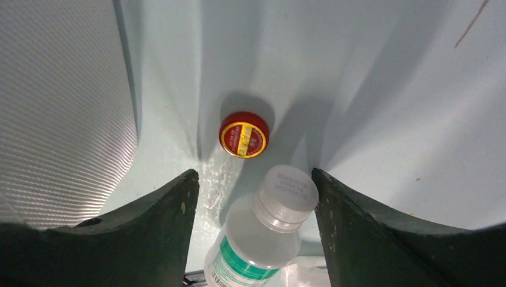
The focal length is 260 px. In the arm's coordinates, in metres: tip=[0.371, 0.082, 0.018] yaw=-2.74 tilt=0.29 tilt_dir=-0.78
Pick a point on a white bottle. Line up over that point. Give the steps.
White bottle: at (255, 247)
Spot straight below the gripper: (254, 174)
Error right in the picture ≈ 0.005 m
Error up in the picture ≈ -0.011 m
Picture right, in the arm's axes = (cos(yaw), sin(yaw)) = (cos(-2.74), sin(-2.74)) = (-0.920, -0.391)
Picture up, in the arm's axes = (-sin(yaw), cos(yaw)) = (0.391, -0.920)
Move = error right * picture right + error up * picture up = 0.005 * (-0.920, -0.391) + (-0.011) * (0.391, -0.920) = (-0.009, 0.008) m
Goal = tip + move = (0.371, 0.082) + (-0.009, 0.008) = (0.362, 0.090) m
Length of the move = sqrt((-0.009)^2 + 0.008^2) = 0.012 m
Lined up before the move (within 0.02 m)? 0.012 < 0.02, so yes
